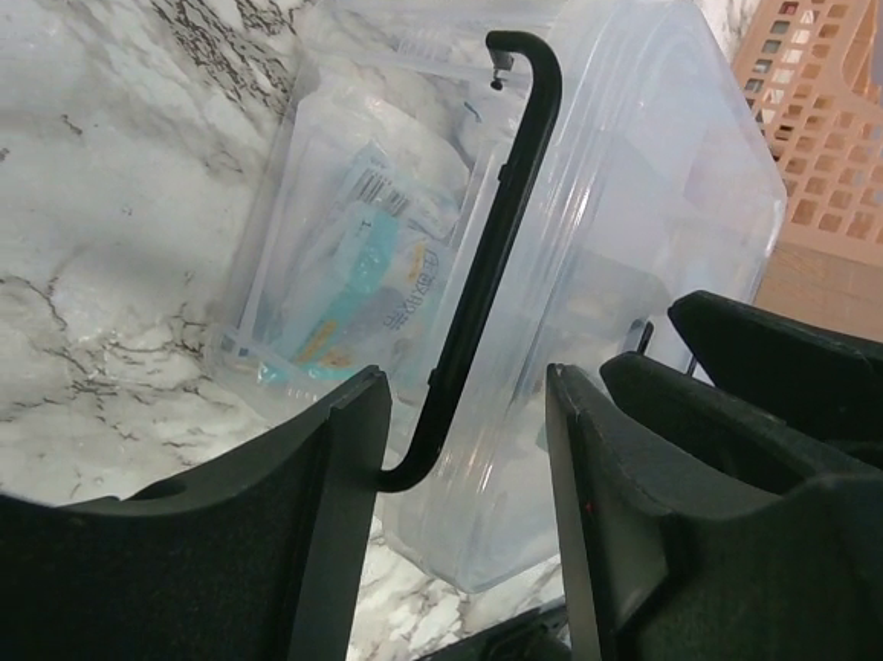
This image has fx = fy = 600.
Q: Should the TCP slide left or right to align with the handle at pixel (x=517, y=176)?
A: The handle at pixel (x=517, y=176)? right.
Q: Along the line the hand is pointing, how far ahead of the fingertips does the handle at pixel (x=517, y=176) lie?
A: Close to 2.3 centimeters.
